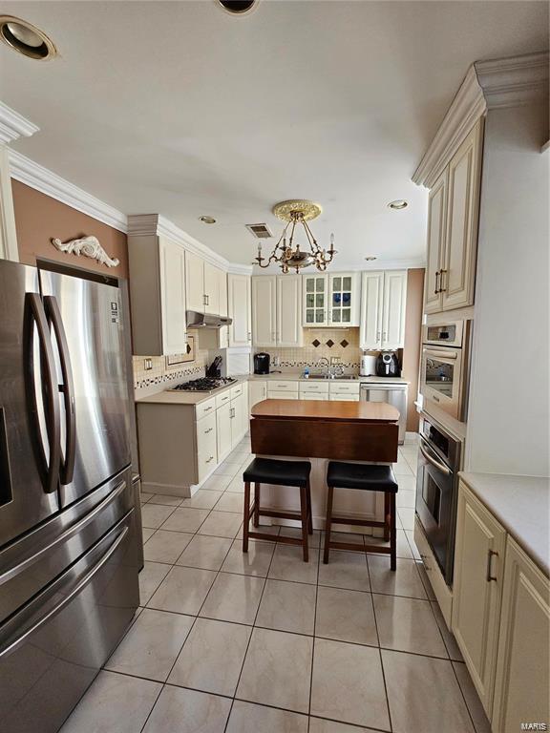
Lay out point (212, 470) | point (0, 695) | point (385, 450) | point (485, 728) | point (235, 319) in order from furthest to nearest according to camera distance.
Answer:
1. point (235, 319)
2. point (212, 470)
3. point (385, 450)
4. point (485, 728)
5. point (0, 695)

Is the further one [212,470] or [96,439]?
[212,470]

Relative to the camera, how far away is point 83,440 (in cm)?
138

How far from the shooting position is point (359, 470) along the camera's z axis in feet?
7.23

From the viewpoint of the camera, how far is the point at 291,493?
102 inches

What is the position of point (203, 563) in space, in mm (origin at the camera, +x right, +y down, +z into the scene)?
(-496, 1375, 2199)

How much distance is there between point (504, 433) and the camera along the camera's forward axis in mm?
1421

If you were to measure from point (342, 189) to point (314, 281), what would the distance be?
104 inches

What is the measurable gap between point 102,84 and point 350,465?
8.09 feet

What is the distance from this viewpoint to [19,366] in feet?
3.64

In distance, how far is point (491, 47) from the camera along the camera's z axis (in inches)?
45.4

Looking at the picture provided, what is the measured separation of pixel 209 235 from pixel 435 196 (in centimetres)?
223

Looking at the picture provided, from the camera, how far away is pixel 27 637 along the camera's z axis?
3.59ft

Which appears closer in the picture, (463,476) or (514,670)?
(514,670)

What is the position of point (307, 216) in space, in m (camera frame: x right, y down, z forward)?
(0.27, -1.23, 2.58)

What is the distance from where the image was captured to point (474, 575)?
1.33 meters

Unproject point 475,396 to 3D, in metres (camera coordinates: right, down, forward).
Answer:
(0.90, 0.13, 1.41)

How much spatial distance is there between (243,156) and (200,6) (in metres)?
0.86

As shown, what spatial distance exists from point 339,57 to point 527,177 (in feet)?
2.93

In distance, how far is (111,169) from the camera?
2.00 meters

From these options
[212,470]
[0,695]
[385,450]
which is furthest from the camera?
[212,470]

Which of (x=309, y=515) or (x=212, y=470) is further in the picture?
(x=212, y=470)

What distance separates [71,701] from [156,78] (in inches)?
101
